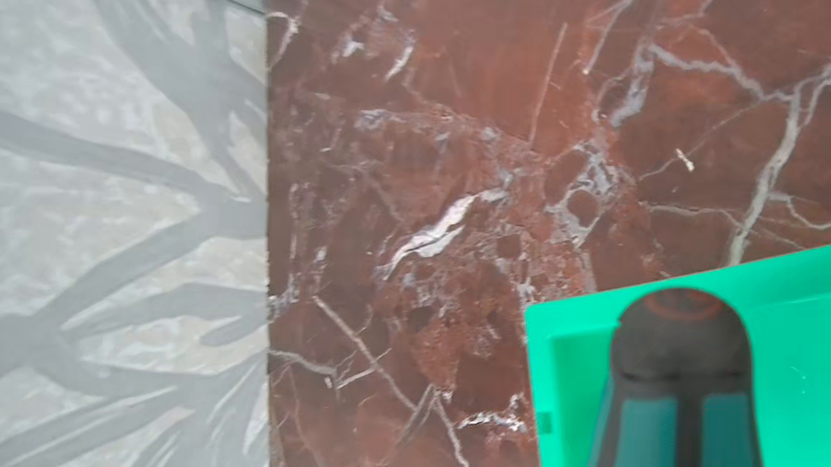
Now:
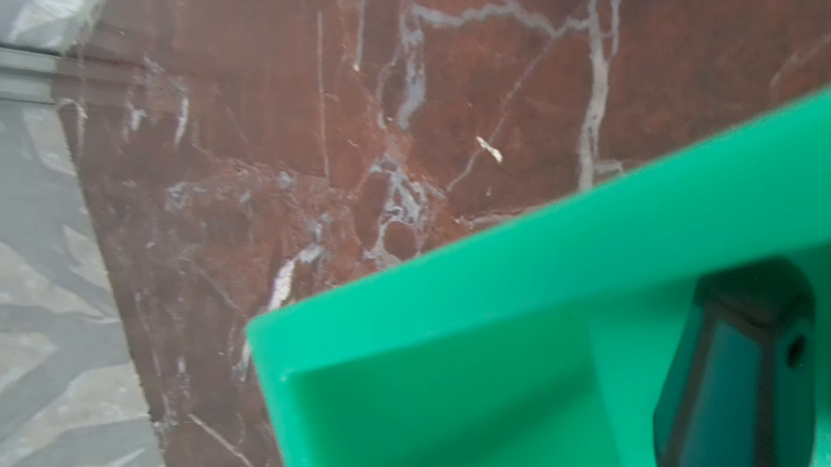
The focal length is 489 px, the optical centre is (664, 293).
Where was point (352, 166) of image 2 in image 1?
[557, 140]
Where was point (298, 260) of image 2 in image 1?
[478, 197]
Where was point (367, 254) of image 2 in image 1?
[548, 208]
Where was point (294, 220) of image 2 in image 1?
[486, 166]
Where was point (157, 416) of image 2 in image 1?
[275, 291]
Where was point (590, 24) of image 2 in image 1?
[793, 100]
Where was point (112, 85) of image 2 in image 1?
[335, 16]
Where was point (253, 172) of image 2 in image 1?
[459, 120]
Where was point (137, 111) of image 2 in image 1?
[354, 43]
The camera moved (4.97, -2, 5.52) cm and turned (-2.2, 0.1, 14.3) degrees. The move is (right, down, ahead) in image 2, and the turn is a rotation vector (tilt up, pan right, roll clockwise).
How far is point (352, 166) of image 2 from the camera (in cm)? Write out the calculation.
In image 1: (557, 140)
Lens distortion: small, but non-square pixels can throw off triangulation
Estimated depth ≈ 19.1 cm
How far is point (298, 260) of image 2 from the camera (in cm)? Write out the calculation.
In image 1: (478, 197)
Lens distortion: small
With the camera's turn undone = (478, 197) rotated by (2.2, -0.1, -14.3) degrees = (455, 227)
Shift in x = 455 - 298 = 157 px
Pixels from centre = 455 - 664 = -209 px
Depth = (focal length · move right - pixels from centre · move ahead) / shift = (489 · 4.97 - (-209) · 5.52) / 157 = (2430.33 - (-1153.68)) / 157 = 3584.01 / 157 = 22.8 cm
